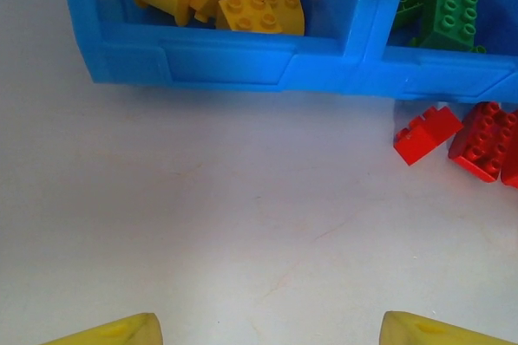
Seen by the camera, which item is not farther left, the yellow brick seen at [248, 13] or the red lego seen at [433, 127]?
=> the red lego
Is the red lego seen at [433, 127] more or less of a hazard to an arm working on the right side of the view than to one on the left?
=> more
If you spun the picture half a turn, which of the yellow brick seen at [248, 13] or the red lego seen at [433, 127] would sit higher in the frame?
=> the red lego
